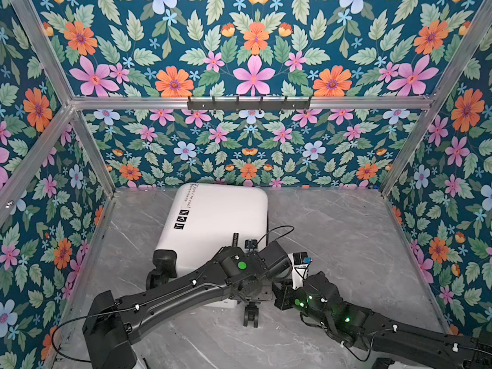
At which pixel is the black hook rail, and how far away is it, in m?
(213, 106), 0.935 m
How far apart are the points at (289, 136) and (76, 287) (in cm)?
93.3
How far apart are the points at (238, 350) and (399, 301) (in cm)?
53.4
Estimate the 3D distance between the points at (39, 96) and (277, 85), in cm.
70.9
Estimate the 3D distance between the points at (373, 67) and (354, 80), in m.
0.06
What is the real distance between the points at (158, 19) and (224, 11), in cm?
18.0
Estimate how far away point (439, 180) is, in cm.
94.6
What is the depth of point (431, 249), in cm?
99.4
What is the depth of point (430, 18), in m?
0.77
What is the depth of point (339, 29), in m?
0.79
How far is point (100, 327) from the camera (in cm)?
46.5
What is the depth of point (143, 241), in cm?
105.7
